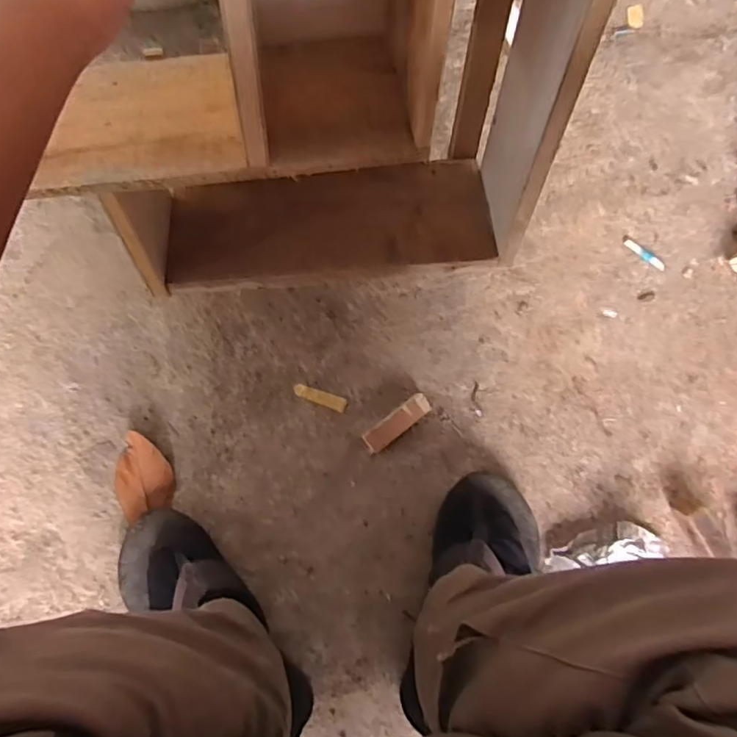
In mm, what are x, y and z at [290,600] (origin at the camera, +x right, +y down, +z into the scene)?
(-88, 249, 605)

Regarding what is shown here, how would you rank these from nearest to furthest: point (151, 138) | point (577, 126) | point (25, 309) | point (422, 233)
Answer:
1. point (151, 138)
2. point (422, 233)
3. point (25, 309)
4. point (577, 126)

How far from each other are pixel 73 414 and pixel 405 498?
376 millimetres

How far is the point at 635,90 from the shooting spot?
2.115ft

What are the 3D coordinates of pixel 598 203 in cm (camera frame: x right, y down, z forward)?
(24.3, -17.9, 63.6)

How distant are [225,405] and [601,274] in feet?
1.428

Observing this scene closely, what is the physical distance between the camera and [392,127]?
37.6 cm

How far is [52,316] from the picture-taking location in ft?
1.922

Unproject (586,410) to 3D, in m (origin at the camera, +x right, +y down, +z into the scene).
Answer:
(0.232, 0.044, 0.644)

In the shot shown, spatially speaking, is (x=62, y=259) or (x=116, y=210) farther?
(x=62, y=259)

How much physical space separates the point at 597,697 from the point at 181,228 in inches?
17.83

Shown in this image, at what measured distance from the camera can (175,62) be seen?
0.402 metres

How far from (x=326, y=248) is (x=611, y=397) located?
0.359 m

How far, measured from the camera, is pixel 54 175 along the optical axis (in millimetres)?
351

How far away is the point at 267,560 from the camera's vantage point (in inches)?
23.71

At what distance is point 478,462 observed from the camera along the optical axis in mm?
631

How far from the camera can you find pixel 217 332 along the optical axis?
605mm

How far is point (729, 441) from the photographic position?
2.151 ft

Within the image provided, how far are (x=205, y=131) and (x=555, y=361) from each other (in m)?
0.440

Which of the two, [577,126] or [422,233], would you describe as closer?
[422,233]

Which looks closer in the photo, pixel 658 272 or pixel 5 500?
pixel 5 500

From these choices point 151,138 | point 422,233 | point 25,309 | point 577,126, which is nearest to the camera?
point 151,138

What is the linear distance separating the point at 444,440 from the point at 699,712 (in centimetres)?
38.9
